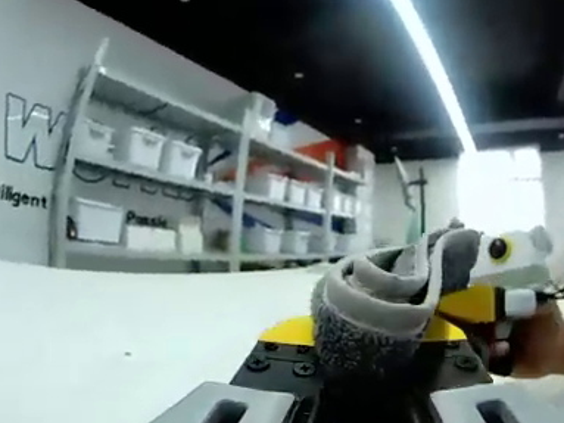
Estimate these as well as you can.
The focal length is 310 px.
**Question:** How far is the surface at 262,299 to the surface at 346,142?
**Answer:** 16.0 ft

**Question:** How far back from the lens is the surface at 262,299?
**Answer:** 2.7 ft

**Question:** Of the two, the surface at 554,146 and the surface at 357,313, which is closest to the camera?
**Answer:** The surface at 357,313

